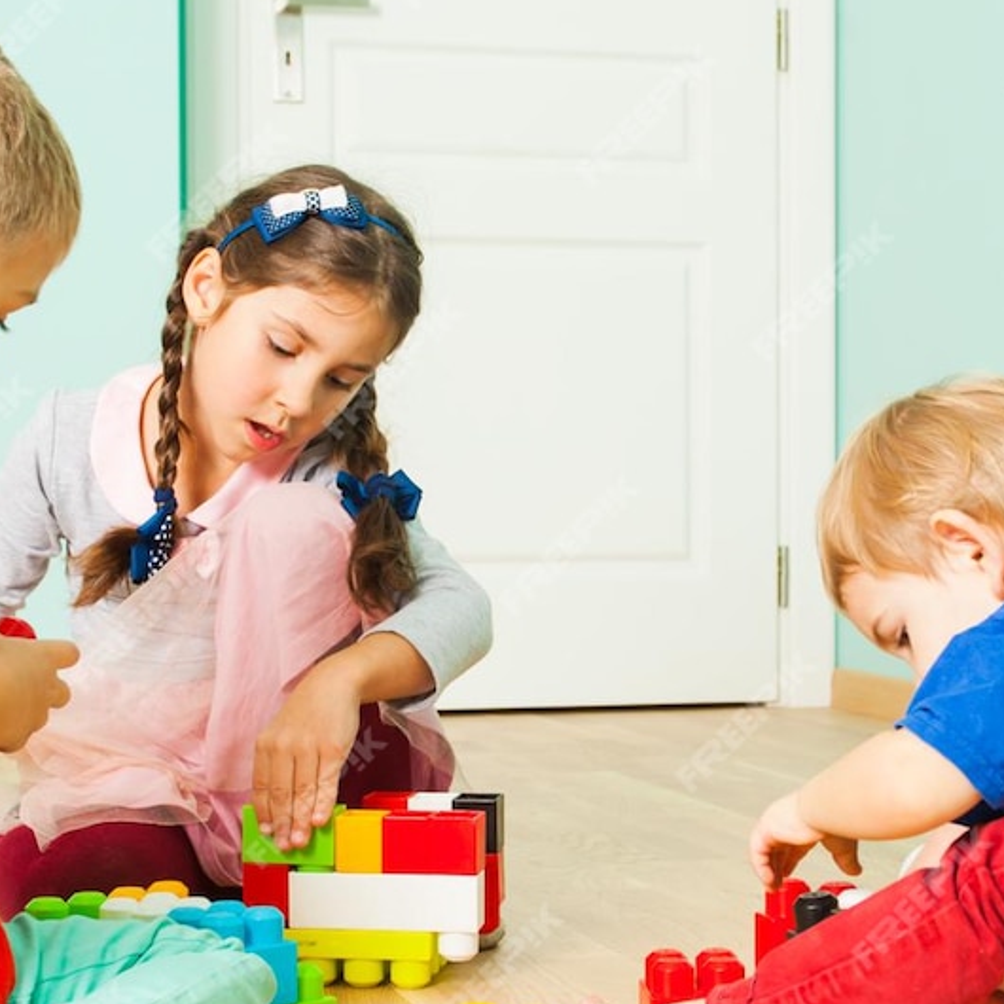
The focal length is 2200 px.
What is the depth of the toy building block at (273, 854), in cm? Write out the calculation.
Endpoints: (240, 835), (335, 846)
Actual size ≈ 7.6 cm
Size in pixels = √((335 − 240)² + (846 − 835)²) = 96 px
Distance = focal length × actual size ÷ size in pixels = 2200 × 7.6 ÷ 96 = 174.2 cm
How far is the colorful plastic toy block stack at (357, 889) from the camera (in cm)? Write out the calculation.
Endpoints: (241, 885), (504, 885)
Actual size ≈ 20.7 cm
Size in pixels = 504 − 241 = 263 px
Distance = focal length × actual size ÷ size in pixels = 2200 × 20.7 ÷ 263 = 173.2 cm
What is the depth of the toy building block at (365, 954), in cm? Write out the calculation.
Endpoints: (297, 956), (444, 960)
Actual size ≈ 11.7 cm
Size in pixels = √((444 − 297)² + (960 − 956)²) = 147 px
Distance = focal length × actual size ÷ size in pixels = 2200 × 11.7 ÷ 147 = 175.1 cm
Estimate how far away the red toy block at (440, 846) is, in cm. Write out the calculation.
Endpoints: (382, 842), (485, 842)
Actual size ≈ 8.1 cm
Size in pixels = 485 − 382 = 103 px
Distance = focal length × actual size ÷ size in pixels = 2200 × 8.1 ÷ 103 = 173.0 cm
